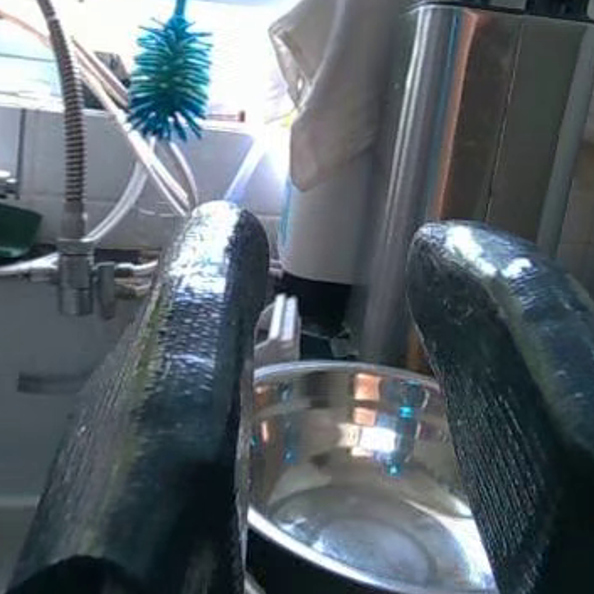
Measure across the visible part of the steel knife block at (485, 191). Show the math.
Physical span ≈ 11.6 cm
Edge pixels: (376, 170), (565, 207)
Span in the image = √((565 - 376)² + (207 - 170)²) = 193 px
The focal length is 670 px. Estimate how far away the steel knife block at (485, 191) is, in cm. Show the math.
Depth = focal length · physical span / span in the image = 670 · 11.6 / 193 = 40.3 cm
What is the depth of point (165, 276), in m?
0.075
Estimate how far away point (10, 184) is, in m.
0.568
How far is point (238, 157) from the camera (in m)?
0.603
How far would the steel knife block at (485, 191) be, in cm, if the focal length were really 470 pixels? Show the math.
Depth = focal length · physical span / span in the image = 470 · 11.6 / 193 = 28.2 cm
